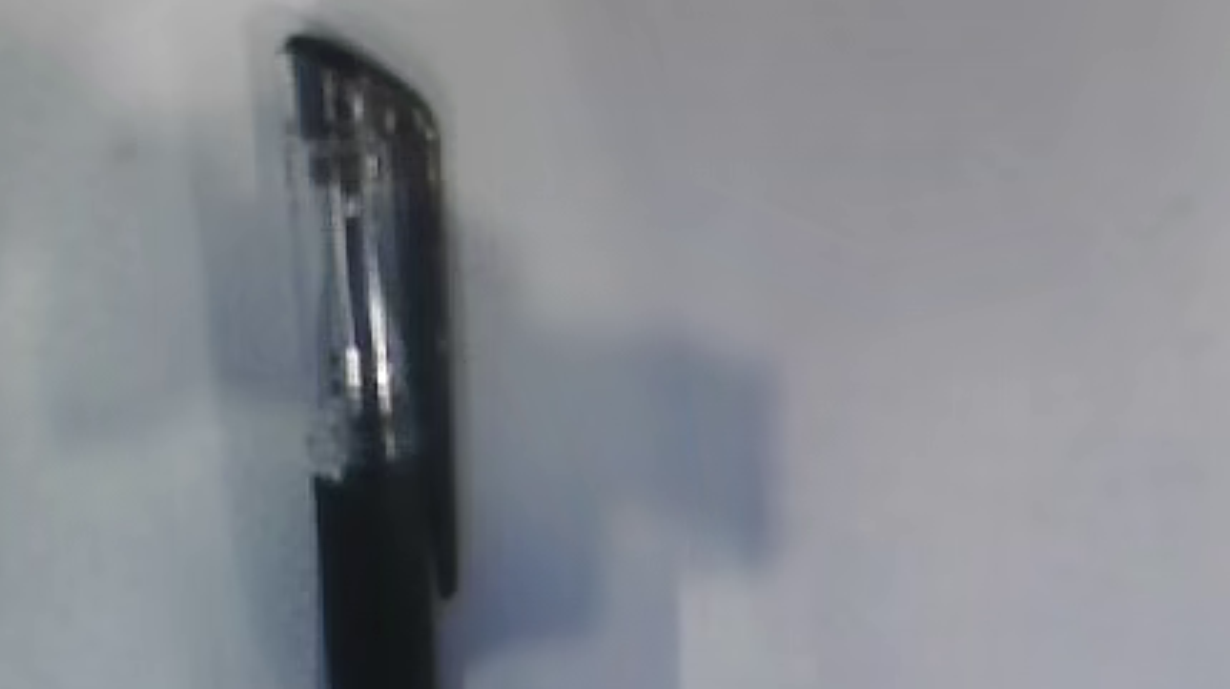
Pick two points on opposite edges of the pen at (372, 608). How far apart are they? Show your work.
True size ≈ 1.1 cm
Edges: (323, 612), (440, 604)
Size in pixels = sqrt((440 - 323)^2 + (612 - 604)^2) = 117 px
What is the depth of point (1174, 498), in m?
0.137
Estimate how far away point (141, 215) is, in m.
0.121
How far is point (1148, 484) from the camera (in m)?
0.137
